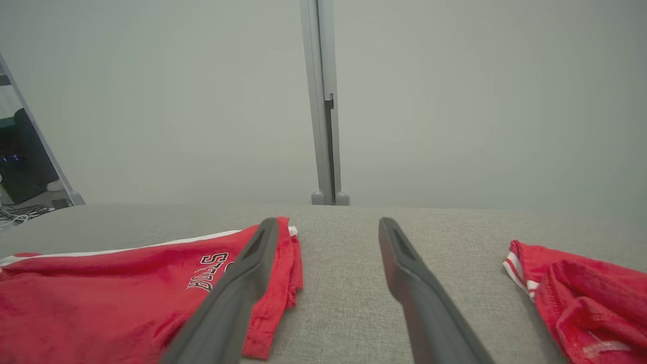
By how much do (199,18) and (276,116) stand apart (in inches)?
11.31

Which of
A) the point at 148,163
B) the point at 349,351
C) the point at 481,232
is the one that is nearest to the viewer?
the point at 349,351

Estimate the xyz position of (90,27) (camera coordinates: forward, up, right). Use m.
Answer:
(0.648, 0.477, -0.633)

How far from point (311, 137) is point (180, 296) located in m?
0.544

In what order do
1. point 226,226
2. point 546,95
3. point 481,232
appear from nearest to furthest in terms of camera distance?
point 481,232, point 226,226, point 546,95

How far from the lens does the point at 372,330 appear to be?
0.633 feet

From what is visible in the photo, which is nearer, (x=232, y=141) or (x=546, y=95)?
(x=546, y=95)

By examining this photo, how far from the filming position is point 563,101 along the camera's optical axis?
0.520 meters

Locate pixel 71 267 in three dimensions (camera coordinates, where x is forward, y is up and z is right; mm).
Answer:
(233, -64, -243)

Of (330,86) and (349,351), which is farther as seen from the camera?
(330,86)

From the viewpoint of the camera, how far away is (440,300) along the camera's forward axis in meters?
0.067

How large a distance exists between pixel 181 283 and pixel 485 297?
10.73 inches

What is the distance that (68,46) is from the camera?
0.684m

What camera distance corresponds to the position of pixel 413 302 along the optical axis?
0.072m

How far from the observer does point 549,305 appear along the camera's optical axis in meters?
0.181

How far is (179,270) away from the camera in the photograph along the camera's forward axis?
245 mm

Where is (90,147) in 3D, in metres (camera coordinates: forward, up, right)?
(0.846, 0.188, -0.806)

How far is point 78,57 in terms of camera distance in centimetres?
69.6

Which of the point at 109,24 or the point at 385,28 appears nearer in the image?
the point at 385,28

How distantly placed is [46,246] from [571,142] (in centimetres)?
102.0

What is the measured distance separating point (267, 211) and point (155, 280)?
195 millimetres

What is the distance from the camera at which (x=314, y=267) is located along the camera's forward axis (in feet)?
0.855

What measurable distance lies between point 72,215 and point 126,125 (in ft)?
1.441
